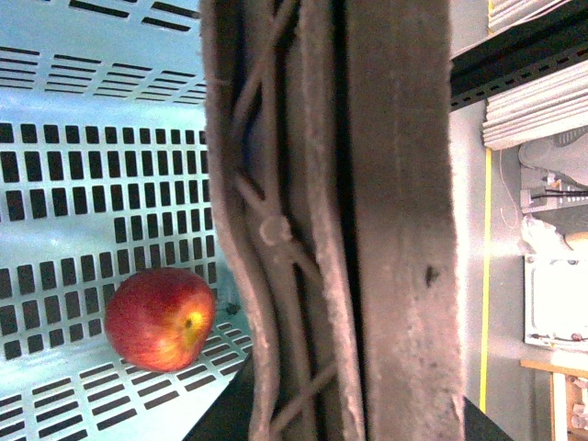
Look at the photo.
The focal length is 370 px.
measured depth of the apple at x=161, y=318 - 237 millimetres
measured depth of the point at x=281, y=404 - 80 millimetres
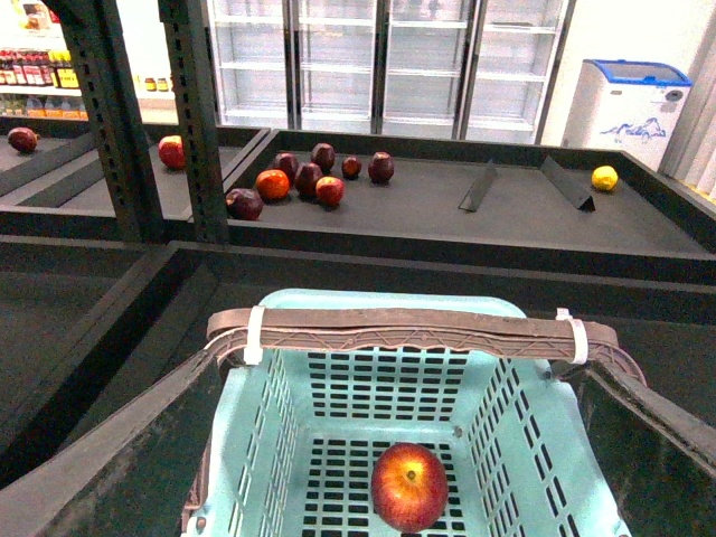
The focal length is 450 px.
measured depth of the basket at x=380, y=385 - 544 millimetres
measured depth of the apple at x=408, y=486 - 444 millimetres
